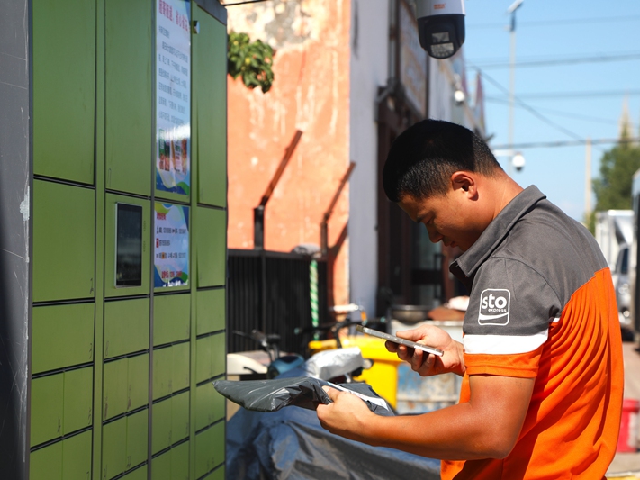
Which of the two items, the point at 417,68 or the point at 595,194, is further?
the point at 595,194

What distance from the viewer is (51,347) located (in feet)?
8.54

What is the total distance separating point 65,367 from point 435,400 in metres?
5.25

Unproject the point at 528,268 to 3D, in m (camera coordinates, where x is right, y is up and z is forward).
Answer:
(0.49, -0.07, 1.93)

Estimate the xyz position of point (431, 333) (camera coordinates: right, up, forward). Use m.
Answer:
(0.36, -0.31, 2.70)

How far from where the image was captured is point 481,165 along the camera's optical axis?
213 cm

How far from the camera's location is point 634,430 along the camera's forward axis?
7733 mm

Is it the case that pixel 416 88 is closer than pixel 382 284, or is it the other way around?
pixel 382 284

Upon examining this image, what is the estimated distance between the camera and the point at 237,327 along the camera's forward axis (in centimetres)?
814

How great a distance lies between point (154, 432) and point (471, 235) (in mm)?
1823

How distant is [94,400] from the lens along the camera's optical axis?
2.90 m

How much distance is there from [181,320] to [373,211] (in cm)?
1010

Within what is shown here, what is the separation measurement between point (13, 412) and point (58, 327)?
1.00 ft

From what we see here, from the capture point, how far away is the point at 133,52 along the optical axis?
3.22m

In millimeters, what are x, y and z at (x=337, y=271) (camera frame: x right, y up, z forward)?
(238, -438, 11553)

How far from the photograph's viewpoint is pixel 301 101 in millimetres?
11565

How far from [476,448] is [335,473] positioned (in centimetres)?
278

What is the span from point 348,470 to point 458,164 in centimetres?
286

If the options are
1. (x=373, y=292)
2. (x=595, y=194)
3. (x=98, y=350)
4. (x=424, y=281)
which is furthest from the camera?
(x=595, y=194)

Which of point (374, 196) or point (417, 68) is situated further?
point (417, 68)

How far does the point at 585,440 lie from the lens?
2058 millimetres

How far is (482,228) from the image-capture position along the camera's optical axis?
2.15m

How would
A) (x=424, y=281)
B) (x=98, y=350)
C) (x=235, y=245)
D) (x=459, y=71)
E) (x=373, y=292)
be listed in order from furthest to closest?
(x=459, y=71) → (x=424, y=281) → (x=373, y=292) → (x=235, y=245) → (x=98, y=350)
